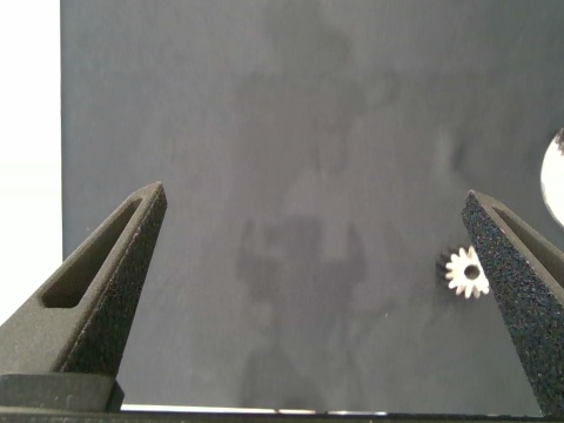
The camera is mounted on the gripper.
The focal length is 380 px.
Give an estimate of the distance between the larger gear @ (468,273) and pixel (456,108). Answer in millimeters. 174 millimeters
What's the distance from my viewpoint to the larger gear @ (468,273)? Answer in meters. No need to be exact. 0.39 meters
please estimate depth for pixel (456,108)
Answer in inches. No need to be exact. 16 inches
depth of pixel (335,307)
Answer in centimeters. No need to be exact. 41 centimeters
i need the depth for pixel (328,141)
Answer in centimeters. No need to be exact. 41 centimeters
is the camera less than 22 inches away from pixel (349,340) yes
